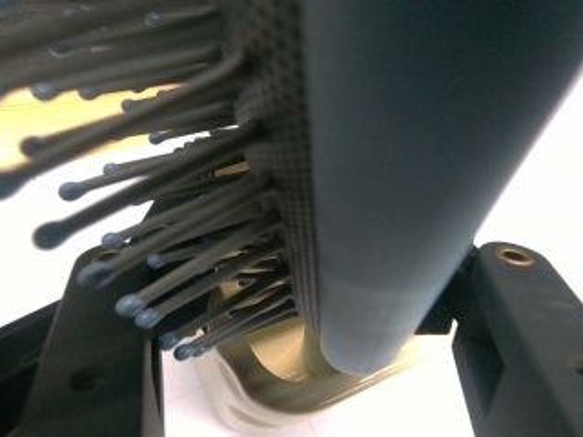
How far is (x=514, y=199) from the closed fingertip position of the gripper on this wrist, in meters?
0.24

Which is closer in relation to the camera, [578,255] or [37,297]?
[37,297]

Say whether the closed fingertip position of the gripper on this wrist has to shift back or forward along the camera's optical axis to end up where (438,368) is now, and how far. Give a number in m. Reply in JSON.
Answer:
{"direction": "forward", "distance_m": 0.108}

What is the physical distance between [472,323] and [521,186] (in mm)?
263

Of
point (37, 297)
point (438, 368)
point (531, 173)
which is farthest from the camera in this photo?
point (531, 173)

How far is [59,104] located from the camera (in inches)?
10.90

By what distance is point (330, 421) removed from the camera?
0.19m

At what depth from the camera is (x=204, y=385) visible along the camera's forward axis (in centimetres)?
18.4

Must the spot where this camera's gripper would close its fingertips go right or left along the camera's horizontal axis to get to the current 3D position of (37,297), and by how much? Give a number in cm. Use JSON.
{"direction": "left", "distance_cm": 12.7}

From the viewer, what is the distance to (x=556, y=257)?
27.1 centimetres

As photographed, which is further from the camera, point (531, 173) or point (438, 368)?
point (531, 173)

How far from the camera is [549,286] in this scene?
0.07 meters

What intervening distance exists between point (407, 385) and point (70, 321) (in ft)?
0.62

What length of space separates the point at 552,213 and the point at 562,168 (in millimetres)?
51

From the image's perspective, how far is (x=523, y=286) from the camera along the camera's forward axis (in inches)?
2.85

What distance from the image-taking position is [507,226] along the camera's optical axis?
0.28 meters

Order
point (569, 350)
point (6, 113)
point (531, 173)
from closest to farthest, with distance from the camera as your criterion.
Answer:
1. point (569, 350)
2. point (6, 113)
3. point (531, 173)

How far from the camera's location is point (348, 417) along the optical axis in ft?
0.63

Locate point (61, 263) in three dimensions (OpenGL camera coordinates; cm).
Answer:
(-12.2, -2.4, -20.3)

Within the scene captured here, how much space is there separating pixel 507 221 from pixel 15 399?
293mm

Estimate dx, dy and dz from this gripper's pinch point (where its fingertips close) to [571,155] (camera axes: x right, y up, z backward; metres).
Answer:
(0.226, 0.046, -0.221)

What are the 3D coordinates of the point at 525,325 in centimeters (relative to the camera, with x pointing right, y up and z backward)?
(3.7, -1.7, -6.3)

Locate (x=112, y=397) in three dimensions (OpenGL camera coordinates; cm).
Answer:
(-2.3, -2.3, -5.0)

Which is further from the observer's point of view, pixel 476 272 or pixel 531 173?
pixel 531 173

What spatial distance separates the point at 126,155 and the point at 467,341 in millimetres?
223

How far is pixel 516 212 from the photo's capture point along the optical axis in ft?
0.94

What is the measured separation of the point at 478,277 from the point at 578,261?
0.825ft
